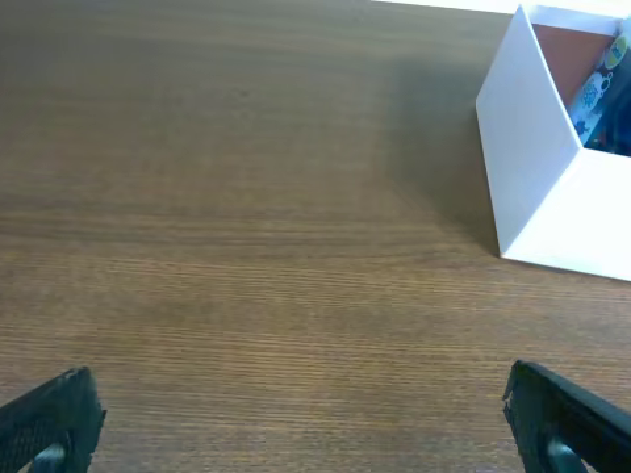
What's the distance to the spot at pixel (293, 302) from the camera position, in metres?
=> 0.249 metres.
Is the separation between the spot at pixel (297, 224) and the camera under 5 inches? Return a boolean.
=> False
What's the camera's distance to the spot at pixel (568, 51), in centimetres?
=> 35.2 centimetres.
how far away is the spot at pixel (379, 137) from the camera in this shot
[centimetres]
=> 35.9 centimetres.
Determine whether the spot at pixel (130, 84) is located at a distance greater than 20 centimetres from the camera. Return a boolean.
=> True
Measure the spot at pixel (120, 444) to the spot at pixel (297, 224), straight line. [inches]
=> 6.3 inches.
